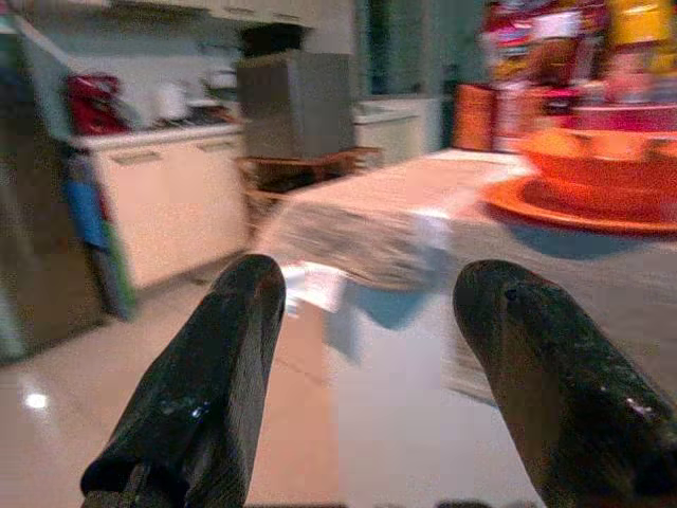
The photo places the surface at (292,248) at a depth of 50.7 cm.
Measured from the camera, the farther of the surface at (452,228) and the surface at (507,271) is the surface at (452,228).
The photo places the surface at (102,467) at a depth of 6.0 cm.
As for the surface at (473,241) and the surface at (471,98), the farther away is the surface at (471,98).
Seen from the camera, the surface at (196,336) lies at a depth of 6.8 cm.
A string stretched from the surface at (507,271) to the surface at (292,248) would measure 42.7 cm.
As the crow flies, the surface at (196,336) to the surface at (452,228) is 35.5 cm.
